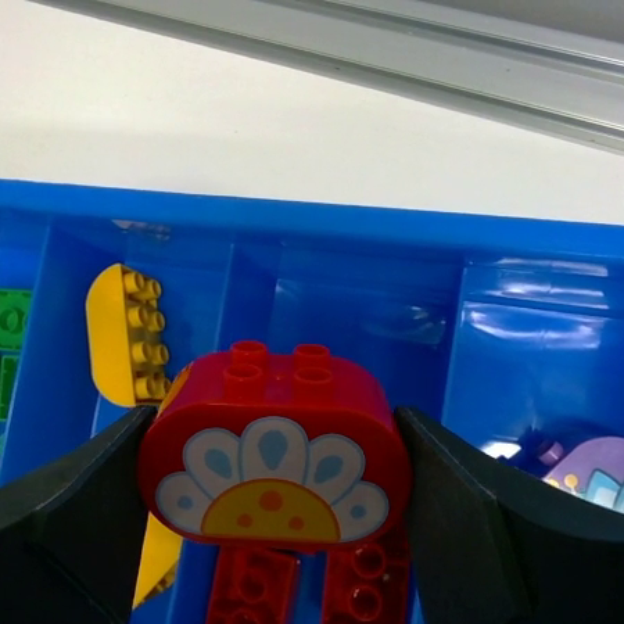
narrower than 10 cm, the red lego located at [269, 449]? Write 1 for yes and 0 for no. 1
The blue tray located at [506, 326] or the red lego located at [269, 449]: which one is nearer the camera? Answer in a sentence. Of the blue tray located at [506, 326] and the red lego located at [269, 449], the one in front from the camera's view is the red lego.
